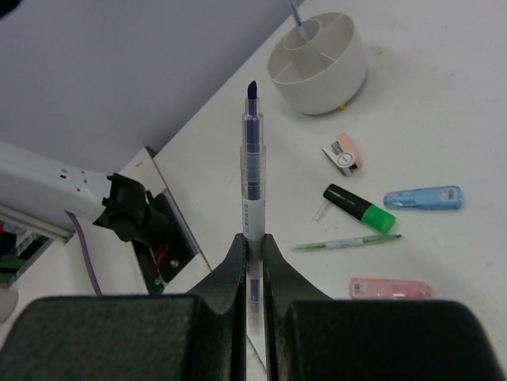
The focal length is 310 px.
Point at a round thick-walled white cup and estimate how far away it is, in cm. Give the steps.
Location: (317, 67)
Edges: (274, 83), (362, 48)
Span in the image = sqrt((362 - 274)^2 + (83 - 48)^2) = 95 px
Physical span ≈ 13.9 cm
Distance = focal length * physical span / span in the image = 310 * 13.9 / 95 = 45.4 cm
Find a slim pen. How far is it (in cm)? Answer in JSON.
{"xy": [253, 151], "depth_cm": 11.1}
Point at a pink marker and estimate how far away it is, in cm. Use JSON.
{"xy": [392, 287], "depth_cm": 34.3}
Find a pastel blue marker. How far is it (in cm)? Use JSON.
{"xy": [424, 197], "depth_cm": 36.6}
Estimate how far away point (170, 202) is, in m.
0.633
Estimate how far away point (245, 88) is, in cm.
68.7
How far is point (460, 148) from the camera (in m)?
0.382
